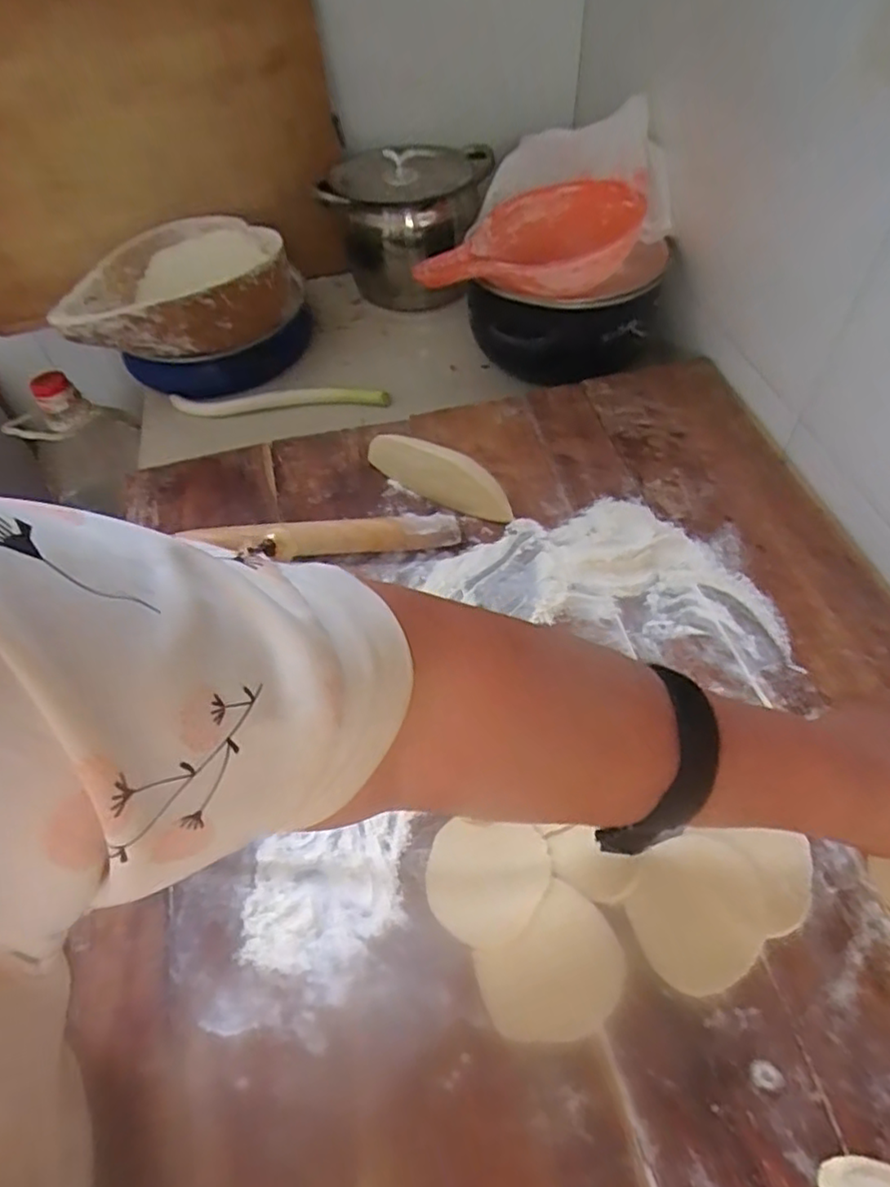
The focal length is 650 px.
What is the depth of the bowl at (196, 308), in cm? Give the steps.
Endpoints: (48, 314), (311, 314)
Real size ≈ 30.5 cm
Apparent size = 311 - 48 = 263 px
Depth = focal length × real size / apparent size = 650 × 30.5 / 263 = 75.4 cm
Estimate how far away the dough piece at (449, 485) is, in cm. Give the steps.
Endpoints: (368, 449), (510, 503)
Real size ≈ 12.9 cm
Apparent size = √((510 - 368)² + (503 - 449)²) = 152 px
Depth = focal length × real size / apparent size = 650 × 12.9 / 152 = 55.2 cm
